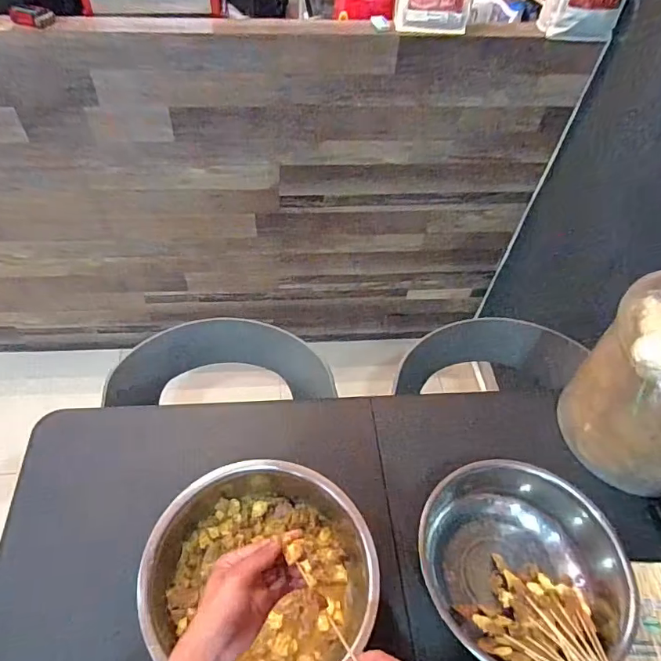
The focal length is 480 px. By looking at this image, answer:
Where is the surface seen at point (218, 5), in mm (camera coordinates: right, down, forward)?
(-254, -724, 1121)

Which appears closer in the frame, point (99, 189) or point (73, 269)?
point (99, 189)

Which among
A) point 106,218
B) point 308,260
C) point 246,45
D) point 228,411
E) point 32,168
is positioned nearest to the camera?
point 228,411

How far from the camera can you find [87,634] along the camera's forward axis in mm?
735

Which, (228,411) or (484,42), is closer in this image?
(228,411)

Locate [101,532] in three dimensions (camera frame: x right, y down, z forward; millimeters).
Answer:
(-409, 360, 819)

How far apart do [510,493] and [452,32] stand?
0.988 m

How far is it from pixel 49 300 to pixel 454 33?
142.0 cm

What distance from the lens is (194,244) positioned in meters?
1.522

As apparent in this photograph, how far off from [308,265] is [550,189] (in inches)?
29.42

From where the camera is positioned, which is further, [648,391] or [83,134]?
[83,134]

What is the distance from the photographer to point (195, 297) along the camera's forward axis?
1677 millimetres

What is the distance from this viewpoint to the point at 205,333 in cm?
96.7

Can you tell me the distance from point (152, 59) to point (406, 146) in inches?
25.11

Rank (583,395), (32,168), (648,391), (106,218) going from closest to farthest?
(648,391), (583,395), (32,168), (106,218)

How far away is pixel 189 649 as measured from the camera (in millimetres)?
396

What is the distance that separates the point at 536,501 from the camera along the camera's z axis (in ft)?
2.469

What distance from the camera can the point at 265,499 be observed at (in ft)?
2.394

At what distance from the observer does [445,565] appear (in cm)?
72.1

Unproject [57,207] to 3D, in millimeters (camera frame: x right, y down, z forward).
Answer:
(-765, -339, 1333)

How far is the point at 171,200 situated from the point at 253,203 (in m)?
0.233

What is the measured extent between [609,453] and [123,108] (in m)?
1.262

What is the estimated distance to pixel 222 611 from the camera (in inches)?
16.33
